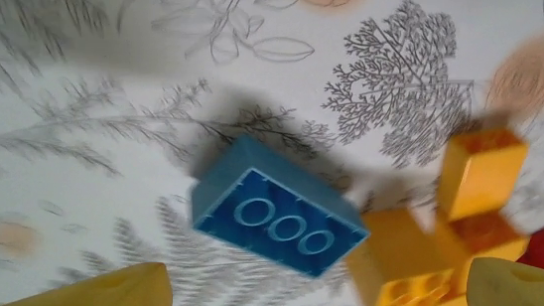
Prompt: From the camera's view, the space between the yellow brick seen at x=482, y=160 and the blue lego seen at x=255, y=202 lies on which side of the blue lego seen at x=255, y=202, left or right?
Response: right

Prompt: Is pulling the orange-yellow brick seen at x=399, y=271 to the right in the photo a way to move it away from the blue lego seen at x=255, y=202?
Response: yes

Prompt: To slide the orange-yellow brick seen at x=399, y=271 toward the yellow brick seen at x=482, y=160, which way do I push it, right or left, from the camera's view?
Response: right

